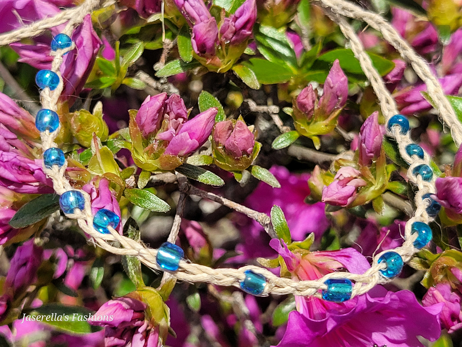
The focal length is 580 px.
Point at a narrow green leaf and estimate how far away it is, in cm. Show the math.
Location: (65, 318)
Endpoints: (33, 310), (101, 328)
Apparent size = √((101 - 33)² + (328 - 310)²) = 70 px
Physical size ≈ 1.4 cm
Distance = focal length · physical size / apparent size = 580 · 1.4 / 70 = 11.6 cm
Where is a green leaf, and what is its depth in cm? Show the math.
Location: (351, 62)
Endpoints: (316, 59), (394, 65)
Apparent size = √((394 - 316)² + (65 - 59)²) = 78 px
Physical size ≈ 1.6 cm
Distance = focal length · physical size / apparent size = 580 · 1.6 / 78 = 11.9 cm
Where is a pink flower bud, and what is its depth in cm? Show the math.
Location: (334, 90)
Endpoints: (327, 115), (338, 60)
Apparent size = √((338 - 327)² + (115 - 60)²) = 56 px
Physical size ≈ 1.1 cm
Distance = focal length · physical size / apparent size = 580 · 1.1 / 56 = 11.4 cm
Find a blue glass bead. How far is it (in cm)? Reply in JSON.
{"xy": [253, 282], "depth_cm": 9.7}
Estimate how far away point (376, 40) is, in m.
0.13
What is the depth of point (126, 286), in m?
0.13
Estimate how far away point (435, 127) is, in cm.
13.4
